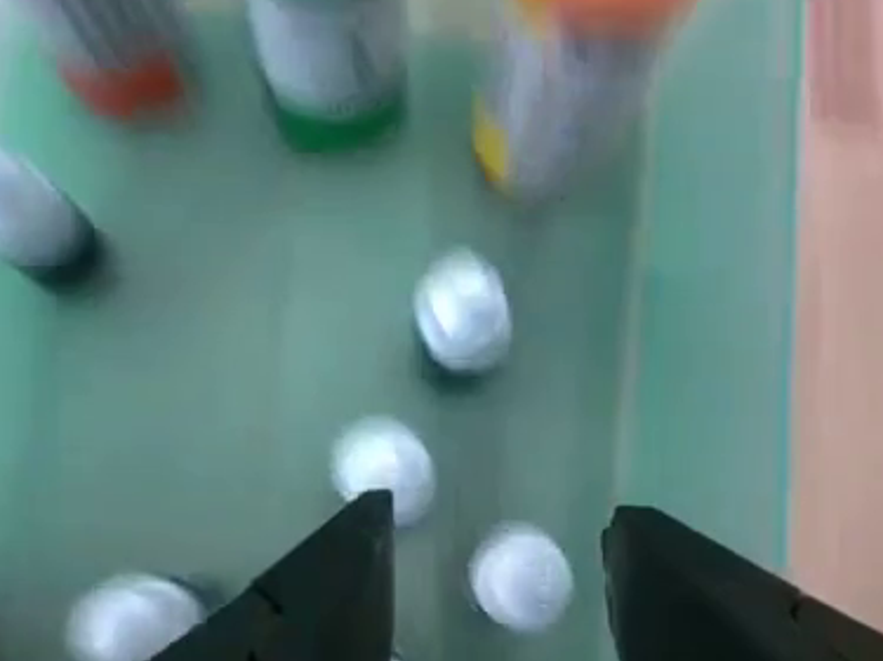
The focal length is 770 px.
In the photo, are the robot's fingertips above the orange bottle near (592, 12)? No.
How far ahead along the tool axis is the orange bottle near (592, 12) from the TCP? The orange bottle near (592, 12) is 43 mm ahead.
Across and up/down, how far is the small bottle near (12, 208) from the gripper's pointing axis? The alignment correction needed for the small bottle near (12, 208) in the end effector's frame is 94 mm to the left and 39 mm up.
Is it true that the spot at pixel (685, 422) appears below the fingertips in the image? No.
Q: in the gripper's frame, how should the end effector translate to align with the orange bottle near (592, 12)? Correction is 15 mm to the right and 72 mm up.
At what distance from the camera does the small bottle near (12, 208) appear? 148 mm or so.
